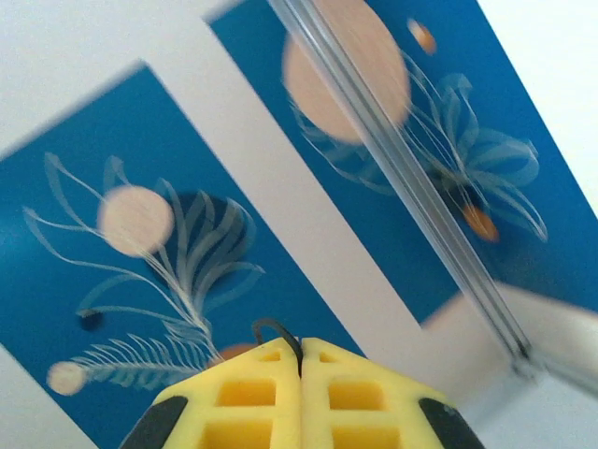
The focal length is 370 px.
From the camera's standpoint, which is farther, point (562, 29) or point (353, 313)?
point (353, 313)

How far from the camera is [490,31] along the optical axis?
0.325 m

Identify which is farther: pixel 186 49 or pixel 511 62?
pixel 186 49

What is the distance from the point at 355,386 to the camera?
7.2cm

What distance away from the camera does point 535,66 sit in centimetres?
30.9

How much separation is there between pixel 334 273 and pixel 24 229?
0.468m

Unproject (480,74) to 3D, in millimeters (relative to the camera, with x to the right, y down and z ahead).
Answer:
(184, -150, 365)

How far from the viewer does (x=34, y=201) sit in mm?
523

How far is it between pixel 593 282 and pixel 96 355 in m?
0.668

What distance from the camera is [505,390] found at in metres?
0.610

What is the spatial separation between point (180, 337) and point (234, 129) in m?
0.333

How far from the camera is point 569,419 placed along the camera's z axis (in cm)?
49.2

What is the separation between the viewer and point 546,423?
19.90 inches

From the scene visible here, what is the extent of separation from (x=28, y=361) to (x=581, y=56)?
2.417ft

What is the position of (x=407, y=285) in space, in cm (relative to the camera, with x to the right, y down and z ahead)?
(19.1, 10.6, 63.3)

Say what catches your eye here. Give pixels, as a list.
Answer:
- thin black cable (294, 343)

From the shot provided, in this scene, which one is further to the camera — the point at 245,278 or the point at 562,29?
the point at 245,278

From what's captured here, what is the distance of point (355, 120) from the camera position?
592 mm
